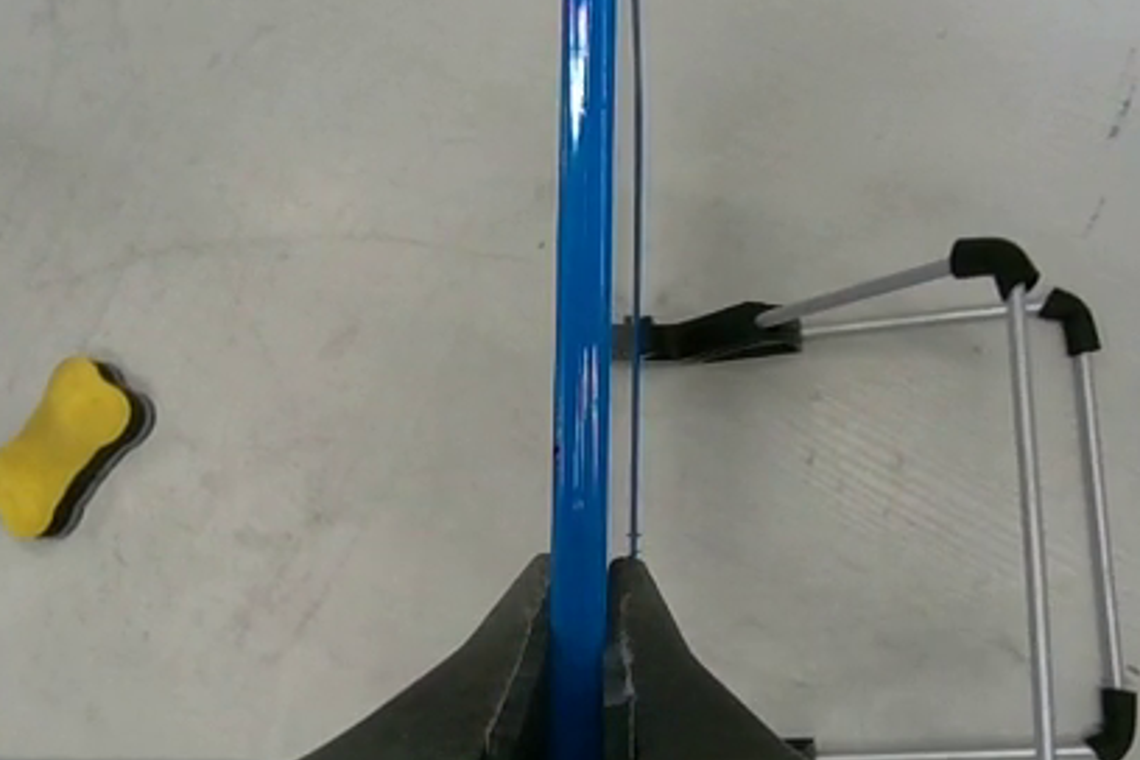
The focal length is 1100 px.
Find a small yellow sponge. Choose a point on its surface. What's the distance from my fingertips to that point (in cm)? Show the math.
Where the fingertips would meet: pixel (588, 579), depth ~ 14.9 cm
Small yellow sponge: pixel (90, 414), depth ~ 42.2 cm
Ahead = object depth - fingertip depth = 42.2 - 14.9 = 27.3 cm
Right of the fingertips ~ -20.5 cm
Down from the fingertips ~ -3.3 cm
Distance = sqrt(ahead**2 + right**2 + down**2) = sqrt(27.3**2 + (-20.5)**2 + (-3.3)**2) = 34.3 cm
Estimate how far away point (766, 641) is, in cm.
38.6
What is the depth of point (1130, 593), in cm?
36.3
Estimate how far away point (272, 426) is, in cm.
42.7
